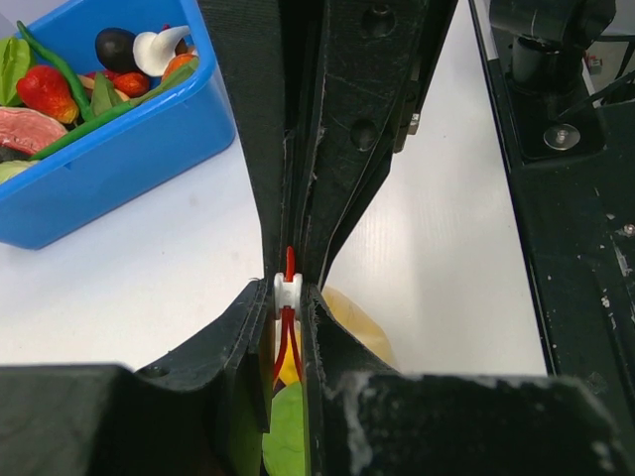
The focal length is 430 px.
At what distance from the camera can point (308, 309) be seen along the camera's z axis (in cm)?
11.5

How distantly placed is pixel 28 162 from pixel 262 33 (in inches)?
22.44

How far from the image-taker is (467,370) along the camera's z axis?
0.354 metres

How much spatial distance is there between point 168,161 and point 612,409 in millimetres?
490

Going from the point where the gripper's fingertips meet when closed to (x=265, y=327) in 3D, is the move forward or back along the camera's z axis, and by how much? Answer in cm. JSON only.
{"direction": "back", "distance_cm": 2.5}

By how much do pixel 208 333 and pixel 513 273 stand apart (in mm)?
344

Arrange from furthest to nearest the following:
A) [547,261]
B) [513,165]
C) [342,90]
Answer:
[513,165], [547,261], [342,90]

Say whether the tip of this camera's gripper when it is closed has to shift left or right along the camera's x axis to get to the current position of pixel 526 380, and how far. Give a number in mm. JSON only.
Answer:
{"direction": "right", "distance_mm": 27}

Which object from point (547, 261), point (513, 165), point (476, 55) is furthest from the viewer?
point (476, 55)

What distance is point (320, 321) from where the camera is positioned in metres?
0.105

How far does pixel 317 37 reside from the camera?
12.2 cm

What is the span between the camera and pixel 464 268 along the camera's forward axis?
393 mm

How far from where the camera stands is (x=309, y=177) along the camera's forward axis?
0.444 ft

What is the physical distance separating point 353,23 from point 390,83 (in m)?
0.018

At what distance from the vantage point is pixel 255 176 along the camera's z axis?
0.140 metres

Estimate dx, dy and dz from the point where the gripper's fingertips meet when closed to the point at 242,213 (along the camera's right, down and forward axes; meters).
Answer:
(-0.076, -0.046, 0.345)

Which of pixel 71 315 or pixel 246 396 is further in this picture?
pixel 71 315

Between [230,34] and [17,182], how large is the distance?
441mm

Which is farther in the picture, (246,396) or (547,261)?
(547,261)

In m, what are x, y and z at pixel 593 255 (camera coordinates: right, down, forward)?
(0.230, 0.015, 0.365)

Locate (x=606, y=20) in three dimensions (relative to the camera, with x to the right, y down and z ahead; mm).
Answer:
(246, -186, 375)

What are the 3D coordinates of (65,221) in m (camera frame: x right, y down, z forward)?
(-0.320, -0.021, 0.532)

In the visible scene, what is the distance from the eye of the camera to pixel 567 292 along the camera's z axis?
0.359 m

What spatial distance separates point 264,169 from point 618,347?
330mm

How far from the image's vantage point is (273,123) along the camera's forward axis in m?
0.129

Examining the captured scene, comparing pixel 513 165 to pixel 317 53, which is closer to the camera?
pixel 317 53

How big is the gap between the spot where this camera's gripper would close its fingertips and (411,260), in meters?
0.279
